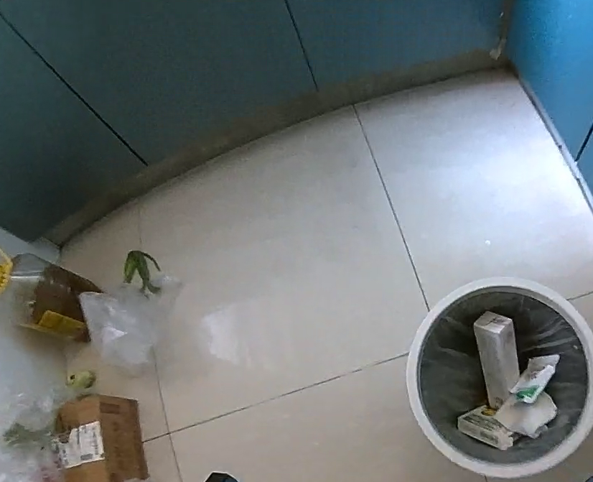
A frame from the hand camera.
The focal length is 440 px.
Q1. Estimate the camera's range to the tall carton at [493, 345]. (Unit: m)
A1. The depth is 0.534 metres.

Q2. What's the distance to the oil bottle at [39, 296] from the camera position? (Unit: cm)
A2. That's 83.7 centimetres.

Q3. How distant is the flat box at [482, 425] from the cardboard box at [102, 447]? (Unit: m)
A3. I'd say 0.697 metres.

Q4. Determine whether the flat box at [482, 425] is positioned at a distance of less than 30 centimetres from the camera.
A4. nope

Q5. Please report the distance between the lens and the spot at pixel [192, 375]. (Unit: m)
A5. Looks like 0.865 metres.

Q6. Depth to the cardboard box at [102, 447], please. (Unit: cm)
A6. 72.2 centimetres.

